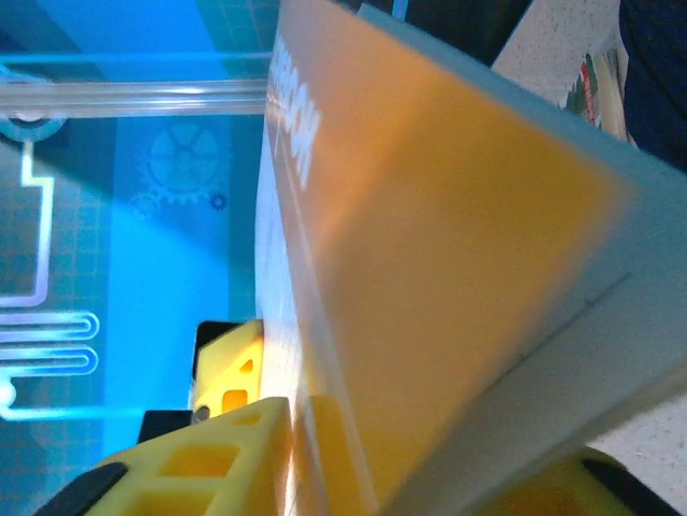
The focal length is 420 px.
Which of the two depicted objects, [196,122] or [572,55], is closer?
[572,55]

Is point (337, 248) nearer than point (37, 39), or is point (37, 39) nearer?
point (337, 248)

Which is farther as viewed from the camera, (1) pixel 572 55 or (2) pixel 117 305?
(2) pixel 117 305

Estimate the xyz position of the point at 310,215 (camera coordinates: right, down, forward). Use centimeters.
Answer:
(-0.8, -1.0, 9.4)

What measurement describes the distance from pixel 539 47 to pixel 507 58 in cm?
9.4

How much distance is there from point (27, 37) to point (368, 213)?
0.731 metres

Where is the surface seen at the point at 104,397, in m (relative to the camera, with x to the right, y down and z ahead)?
(-0.371, 0.208, 0.643)

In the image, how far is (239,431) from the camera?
0.240ft

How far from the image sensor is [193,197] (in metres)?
0.678

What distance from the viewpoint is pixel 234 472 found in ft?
0.202

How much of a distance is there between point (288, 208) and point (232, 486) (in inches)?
2.82

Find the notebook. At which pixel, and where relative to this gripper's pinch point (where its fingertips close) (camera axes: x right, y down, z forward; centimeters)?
(429,269), offset (0.9, -3.4, -4.1)

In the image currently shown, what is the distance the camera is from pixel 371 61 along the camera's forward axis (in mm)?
74

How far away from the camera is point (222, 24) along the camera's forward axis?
0.547 m

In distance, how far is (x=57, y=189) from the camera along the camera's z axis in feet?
2.221

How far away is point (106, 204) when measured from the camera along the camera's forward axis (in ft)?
2.216

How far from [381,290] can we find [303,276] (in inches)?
1.52

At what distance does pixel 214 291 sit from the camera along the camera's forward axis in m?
0.662
